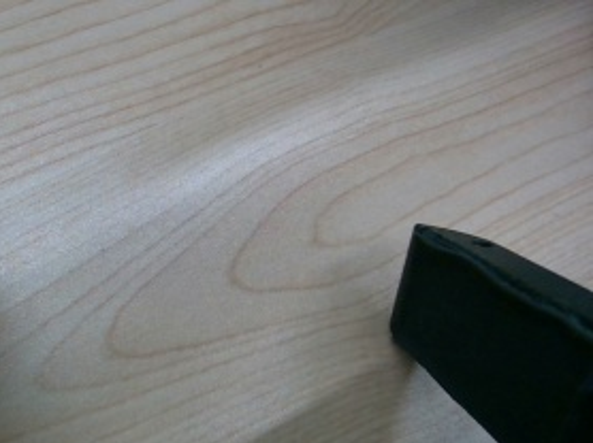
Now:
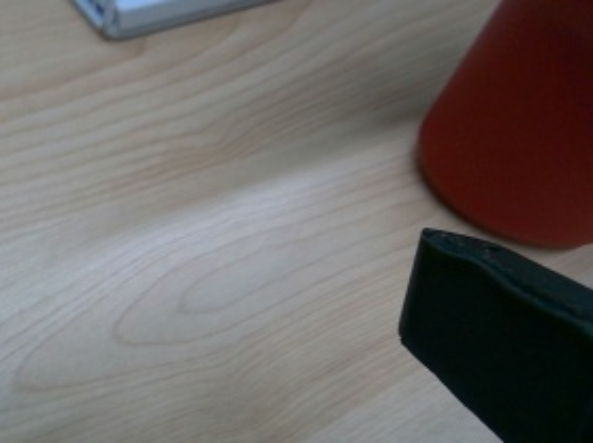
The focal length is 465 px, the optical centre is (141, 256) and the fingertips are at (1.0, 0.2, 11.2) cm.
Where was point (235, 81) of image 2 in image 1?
out of view
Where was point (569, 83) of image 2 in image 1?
out of view
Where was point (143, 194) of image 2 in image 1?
[245, 87]
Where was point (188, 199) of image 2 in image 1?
[306, 92]
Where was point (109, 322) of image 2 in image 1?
[223, 261]
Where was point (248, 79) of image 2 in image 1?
out of view
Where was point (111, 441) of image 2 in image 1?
[243, 423]
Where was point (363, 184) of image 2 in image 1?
[540, 64]
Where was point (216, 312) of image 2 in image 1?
[362, 243]
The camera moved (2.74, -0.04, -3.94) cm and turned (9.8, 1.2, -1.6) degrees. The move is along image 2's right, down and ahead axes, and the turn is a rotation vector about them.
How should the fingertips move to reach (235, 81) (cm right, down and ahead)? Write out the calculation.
In image 1: out of view, so can't triangulate
Depth ≈ 21.8 cm
Right of the camera = (x - centre x) × depth / focal length = (235 - 141) × 21.8 / 465 = 4.4 cm
Down from the camera = (y - centre y) × depth / focal length = (81 - 256) × 21.8 / 465 = -8.2 cm
Offset = (right, down, depth) - fingertips = (4.4, -8.2, 21.8) - (1.0, 0.2, 11.2) = (3.4, -8.4, 10.6) cm
Between the fingers? no
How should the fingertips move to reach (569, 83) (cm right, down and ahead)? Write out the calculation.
In image 1: out of view, so can't triangulate
Depth ≈ 13.6 cm
Right of the camera ≈ 12.7 cm
Down from the camera ≈ -5.1 cm
Offset = (right, down, depth) - fingertips = (12.7, -5.1, 13.6) - (1.0, 0.2, 11.2) = (11.7, -5.3, 2.4) cm
Between the fingers? no
